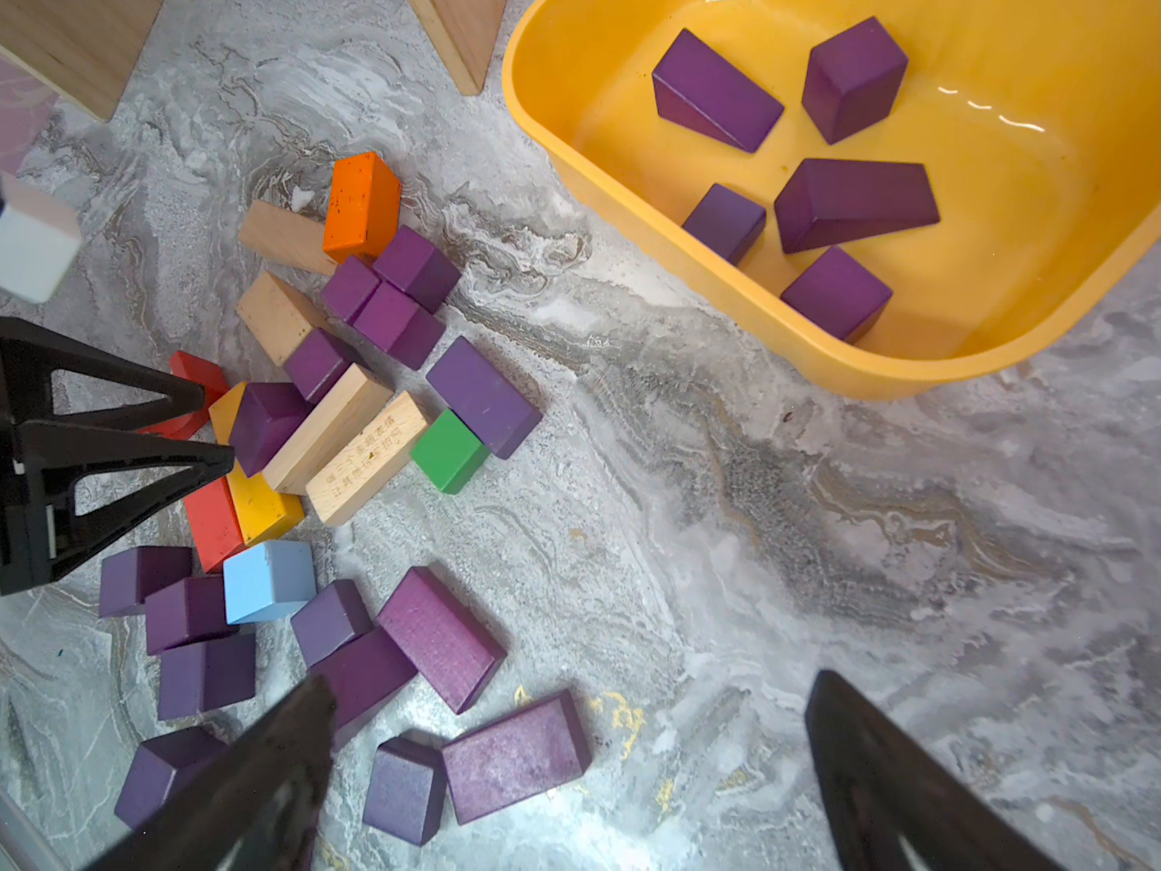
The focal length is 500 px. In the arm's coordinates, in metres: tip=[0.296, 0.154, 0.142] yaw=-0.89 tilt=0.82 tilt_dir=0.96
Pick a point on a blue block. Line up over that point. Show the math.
Blue block: at (272, 572)
Going straight down, the gripper lands at: (649, 643)
Error right in the picture ≈ -0.181 m
Error up in the picture ≈ 0.027 m
Picture right, in the arm's axes = (cos(yaw), sin(yaw)) = (cos(-0.89), sin(-0.89)) = (0.629, -0.777)
Picture up, in the arm's axes = (-sin(yaw), cos(yaw)) = (0.777, 0.629)
Move = error right * picture right + error up * picture up = -0.181 * (0.629, -0.777) + 0.027 * (0.777, 0.629) = (-0.093, 0.158) m
Target = tip + move = (0.296, 0.154) + (-0.093, 0.158) = (0.203, 0.312) m
Distance to move = sqrt((-0.093)^2 + 0.158^2) = 0.183 m
Lined up before the move (within 0.02 m)? 0.183 >= 0.02, so no
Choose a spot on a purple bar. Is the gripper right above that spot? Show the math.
Purple bar: at (484, 399)
Going straight down, the gripper lands at: (649, 643)
Error right in the picture ≈ -0.075 m
Error up in the picture ≈ 0.104 m
Picture right, in the arm's axes = (cos(yaw), sin(yaw)) = (cos(-0.89), sin(-0.89)) = (0.629, -0.777)
Picture up, in the arm's axes = (-sin(yaw), cos(yaw)) = (0.777, 0.629)
Move = error right * picture right + error up * picture up = -0.075 * (0.629, -0.777) + 0.104 * (0.777, 0.629) = (0.034, 0.124) m
Target = tip + move = (0.296, 0.154) + (0.034, 0.124) = (0.330, 0.278) m
Distance to move = sqrt(0.034^2 + 0.124^2) = 0.129 m
Lined up (within 0.02 m)? 0.129 >= 0.02, so no
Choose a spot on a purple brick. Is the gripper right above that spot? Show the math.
Purple brick: at (712, 99)
Going straight down, the gripper lands at: (649, 643)
Error right in the picture ≈ 0.046 m
Error up in the picture ≈ 0.236 m
Picture right, in the arm's axes = (cos(yaw), sin(yaw)) = (cos(-0.89), sin(-0.89)) = (0.629, -0.777)
Picture up, in the arm's axes = (-sin(yaw), cos(yaw)) = (0.777, 0.629)
Move = error right * picture right + error up * picture up = 0.046 * (0.629, -0.777) + 0.236 * (0.777, 0.629) = (0.212, 0.113) m
Target = tip + move = (0.296, 0.154) + (0.212, 0.113) = (0.508, 0.267) m
Distance to move = sqrt(0.212^2 + 0.113^2) = 0.240 m
Lined up (within 0.02 m)? 0.240 >= 0.02, so no
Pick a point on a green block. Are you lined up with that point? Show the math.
Green block: at (450, 452)
Going straight down, the gripper lands at: (649, 643)
Error right in the picture ≈ -0.092 m
Error up in the picture ≈ 0.081 m
Picture right, in the arm's axes = (cos(yaw), sin(yaw)) = (cos(-0.89), sin(-0.89)) = (0.629, -0.777)
Picture up, in the arm's axes = (-sin(yaw), cos(yaw)) = (0.777, 0.629)
Move = error right * picture right + error up * picture up = -0.092 * (0.629, -0.777) + 0.081 * (0.777, 0.629) = (0.005, 0.122) m
Target = tip + move = (0.296, 0.154) + (0.005, 0.122) = (0.301, 0.276) m
Distance to move = sqrt(0.005^2 + 0.122^2) = 0.122 m
Lined up (within 0.02 m)? 0.122 >= 0.02, so no
